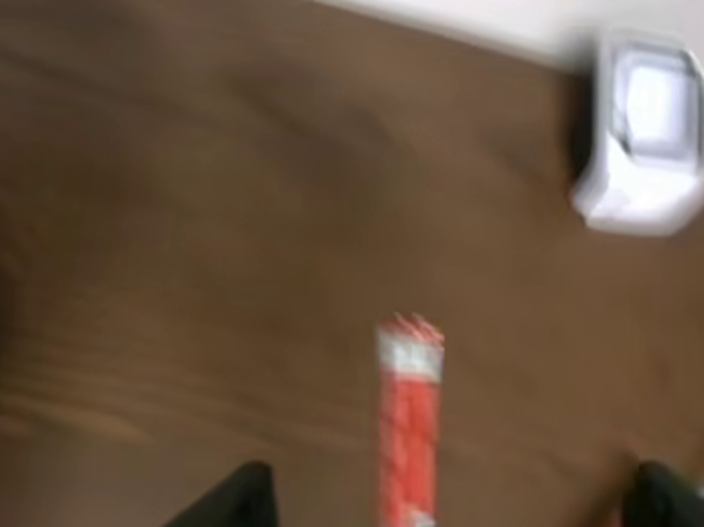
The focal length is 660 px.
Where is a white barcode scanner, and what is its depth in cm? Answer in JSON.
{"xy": [644, 179], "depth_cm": 48.2}
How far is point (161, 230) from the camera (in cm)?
41.5
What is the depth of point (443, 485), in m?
0.413
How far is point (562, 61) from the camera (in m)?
0.583
